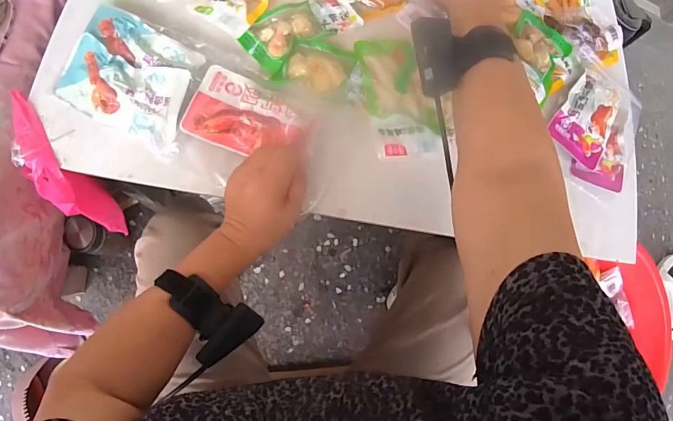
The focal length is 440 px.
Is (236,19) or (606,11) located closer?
(236,19)

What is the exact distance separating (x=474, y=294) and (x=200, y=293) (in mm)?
222

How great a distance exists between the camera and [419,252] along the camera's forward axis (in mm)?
564

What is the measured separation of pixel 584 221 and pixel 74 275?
880 millimetres

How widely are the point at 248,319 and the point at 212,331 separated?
1.45 inches

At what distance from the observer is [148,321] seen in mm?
308

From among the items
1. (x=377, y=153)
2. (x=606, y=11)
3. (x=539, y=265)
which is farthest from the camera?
(x=606, y=11)

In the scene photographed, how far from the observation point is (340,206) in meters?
0.44

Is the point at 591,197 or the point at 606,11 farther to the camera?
the point at 606,11

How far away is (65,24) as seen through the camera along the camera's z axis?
1.389 feet

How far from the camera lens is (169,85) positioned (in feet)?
1.35

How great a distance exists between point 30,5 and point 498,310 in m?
0.68

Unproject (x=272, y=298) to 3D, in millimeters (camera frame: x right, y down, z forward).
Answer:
(-129, 180, 871)

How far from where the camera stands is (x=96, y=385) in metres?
0.27

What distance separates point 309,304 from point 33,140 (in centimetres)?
62.3

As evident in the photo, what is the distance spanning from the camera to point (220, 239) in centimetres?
38.1

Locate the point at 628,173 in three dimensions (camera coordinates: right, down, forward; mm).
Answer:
(396, -46, 488)

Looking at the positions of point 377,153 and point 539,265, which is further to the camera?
point 377,153

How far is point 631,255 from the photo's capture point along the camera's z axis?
488 millimetres

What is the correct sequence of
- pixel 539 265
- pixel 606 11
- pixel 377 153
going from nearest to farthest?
pixel 539 265, pixel 377 153, pixel 606 11

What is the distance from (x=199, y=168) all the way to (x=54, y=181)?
6.70 inches

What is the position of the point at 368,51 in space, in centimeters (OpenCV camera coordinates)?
(3.7, -17.5, 45.5)

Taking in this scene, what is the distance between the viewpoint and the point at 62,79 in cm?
41.3
